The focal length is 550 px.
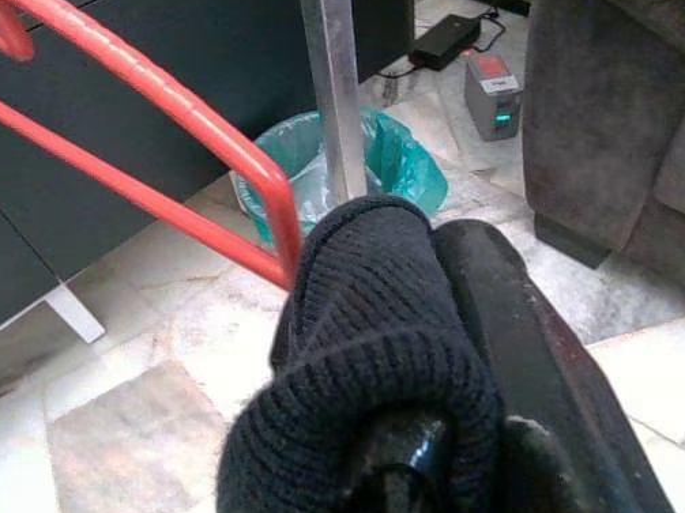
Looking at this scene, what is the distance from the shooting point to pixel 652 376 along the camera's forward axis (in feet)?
2.69

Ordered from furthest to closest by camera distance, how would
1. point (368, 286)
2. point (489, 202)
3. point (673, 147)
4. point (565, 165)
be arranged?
1. point (489, 202)
2. point (565, 165)
3. point (673, 147)
4. point (368, 286)

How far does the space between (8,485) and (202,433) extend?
0.983 ft

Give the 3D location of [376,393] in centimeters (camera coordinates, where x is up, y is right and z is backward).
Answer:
(-1.5, 0.4, -6.2)

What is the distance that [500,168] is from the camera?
113.1 centimetres

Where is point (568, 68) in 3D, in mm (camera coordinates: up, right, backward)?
(247, 297, -728)

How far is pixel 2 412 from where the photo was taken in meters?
0.91

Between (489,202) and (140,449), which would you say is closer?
(140,449)

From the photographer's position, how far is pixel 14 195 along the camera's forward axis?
67.0 centimetres

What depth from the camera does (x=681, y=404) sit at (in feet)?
2.59

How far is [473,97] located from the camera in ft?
3.95

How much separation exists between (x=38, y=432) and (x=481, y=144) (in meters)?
0.99

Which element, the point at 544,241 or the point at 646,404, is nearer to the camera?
the point at 646,404

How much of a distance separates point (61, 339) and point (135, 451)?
0.28 meters

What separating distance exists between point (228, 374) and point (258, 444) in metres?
0.87

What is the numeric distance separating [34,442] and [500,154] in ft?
3.29

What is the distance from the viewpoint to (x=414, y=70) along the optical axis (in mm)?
1397

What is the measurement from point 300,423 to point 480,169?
1.13 metres

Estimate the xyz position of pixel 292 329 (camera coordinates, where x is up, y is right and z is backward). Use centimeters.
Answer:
(-1.0, -0.7, -7.5)

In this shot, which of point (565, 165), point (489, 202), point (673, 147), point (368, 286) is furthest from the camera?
point (489, 202)

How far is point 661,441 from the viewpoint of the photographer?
0.76 m

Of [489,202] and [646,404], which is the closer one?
[646,404]

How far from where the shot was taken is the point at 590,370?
2.77 inches
